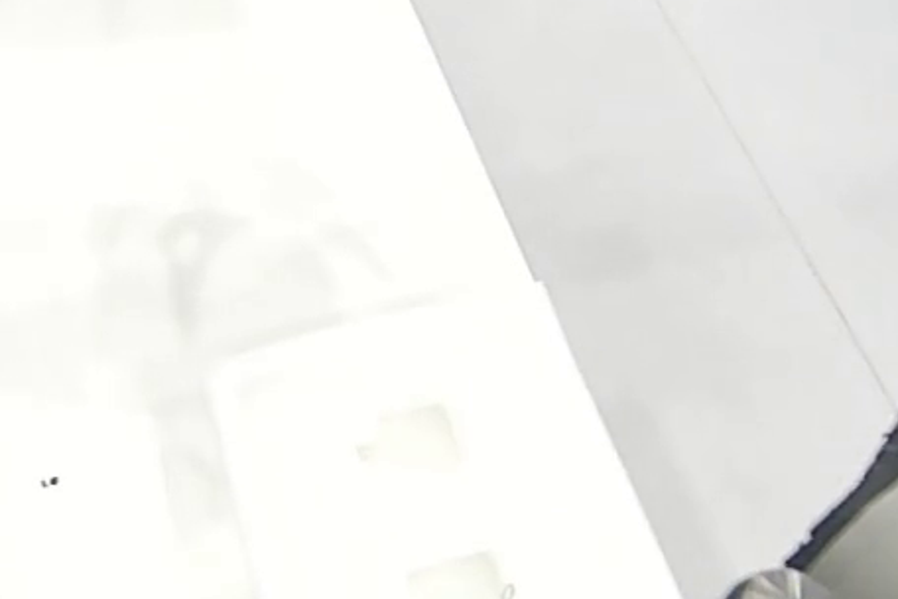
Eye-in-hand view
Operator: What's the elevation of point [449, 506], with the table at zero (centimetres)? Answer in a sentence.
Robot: Its height is 2.8cm.
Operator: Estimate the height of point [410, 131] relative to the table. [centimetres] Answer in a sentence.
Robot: Its height is 0.0cm.
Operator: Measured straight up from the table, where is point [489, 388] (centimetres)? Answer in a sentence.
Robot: Its height is 3.1cm.
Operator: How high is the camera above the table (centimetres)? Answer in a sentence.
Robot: The camera is at 50.8cm.
